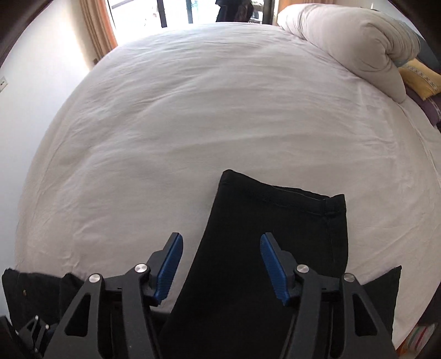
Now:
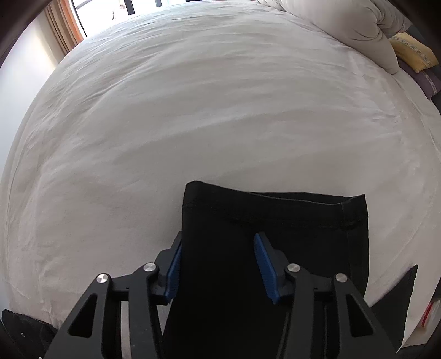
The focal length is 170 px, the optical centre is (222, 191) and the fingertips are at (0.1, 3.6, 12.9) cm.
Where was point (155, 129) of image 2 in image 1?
[199, 136]
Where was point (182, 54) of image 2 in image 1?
[218, 81]
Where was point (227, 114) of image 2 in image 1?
[251, 133]
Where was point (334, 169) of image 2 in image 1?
[324, 179]
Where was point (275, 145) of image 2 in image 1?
[281, 157]
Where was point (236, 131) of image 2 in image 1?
[256, 145]
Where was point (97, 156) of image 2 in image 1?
[153, 148]
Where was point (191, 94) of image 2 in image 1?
[226, 115]
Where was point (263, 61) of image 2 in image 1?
[279, 93]
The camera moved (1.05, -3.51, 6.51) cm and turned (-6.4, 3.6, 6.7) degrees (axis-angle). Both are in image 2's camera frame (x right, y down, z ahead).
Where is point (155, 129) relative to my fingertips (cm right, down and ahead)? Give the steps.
In image 1: (199, 136)
Lens distortion: too large to triangulate
Depth ≈ 14.7 cm
Right of the camera ≈ -6.4 cm
Down from the camera ≈ -5.9 cm
Offset = (right, down, depth) − fingertips = (-6.4, -5.9, 14.7) − (0.1, 3.6, 12.9) = (-6.5, -9.5, 1.8) cm
Is that point where the fingertips would close? no
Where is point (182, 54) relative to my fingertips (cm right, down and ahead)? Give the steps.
In image 1: (218, 81)
Lens distortion: too large to triangulate
Depth ≈ 19.3 cm
Right of the camera ≈ -6.1 cm
Down from the camera ≈ -21.2 cm
Offset = (right, down, depth) − fingertips = (-6.1, -21.2, 19.3) − (0.1, 3.6, 12.9) = (-6.2, -24.8, 6.4) cm
Is that point where the fingertips would close? no
